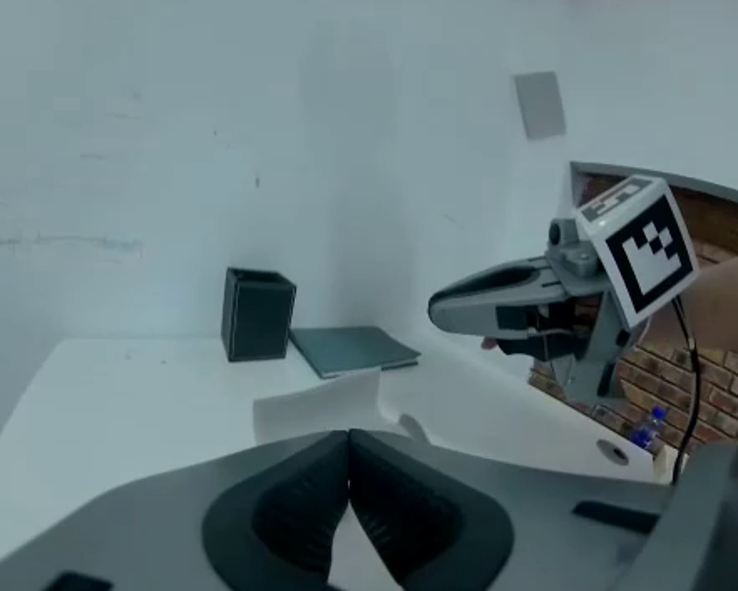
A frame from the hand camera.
Q1. Is the spot at pixel column 405, row 179 out past 0.2 meters from the camera?
A: No
B: Yes
A1. B

Q2. Is the spot at pixel column 362, row 124 out past 0.2 meters from the camera?
A: Yes
B: No
A2. A

Q3. Is the spot at pixel column 256, row 437 out past 0.3 meters from the camera?
A: No
B: Yes
A3. A

Q4. Is the spot at pixel column 533, row 133 out past 2 meters from the camera?
A: Yes
B: No
A4. B

Q5. Is the spot at pixel column 169, row 198 out past 0.5 meters from the camera?
A: No
B: Yes
A5. A

Q6. Is the spot at pixel column 322, row 238 out past 0.2 meters from the camera?
A: Yes
B: No
A6. A

Q7. Guess how far the spot at pixel column 128, row 246 is from the lens.
A: 0.13 meters
B: 0.27 meters
A7. B

Q8. How much distance lies between the spot at pixel column 169, row 198 and the spot at pixel column 128, row 246, point to point?
A: 0.05 meters
B: 0.09 meters
A8. B

